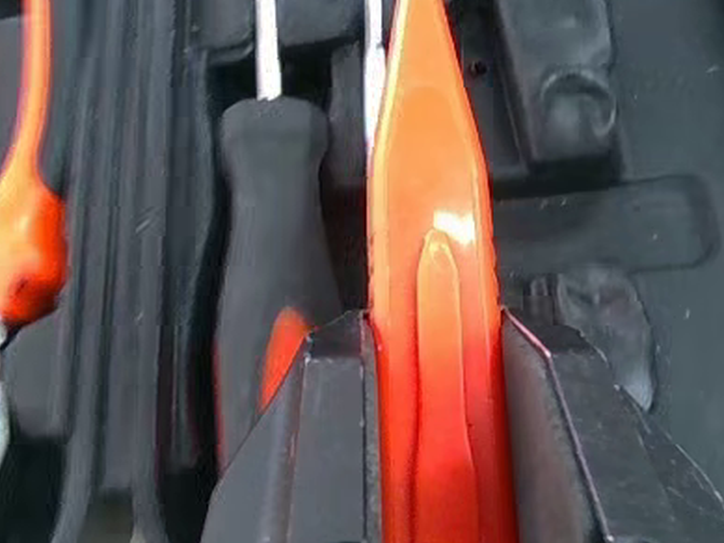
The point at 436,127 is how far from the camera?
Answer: 0.101 m
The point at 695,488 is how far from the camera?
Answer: 0.062 m
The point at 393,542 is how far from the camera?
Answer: 0.080 m
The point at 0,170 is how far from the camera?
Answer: 0.156 m
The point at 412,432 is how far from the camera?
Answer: 0.084 m
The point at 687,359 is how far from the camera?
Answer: 0.128 m
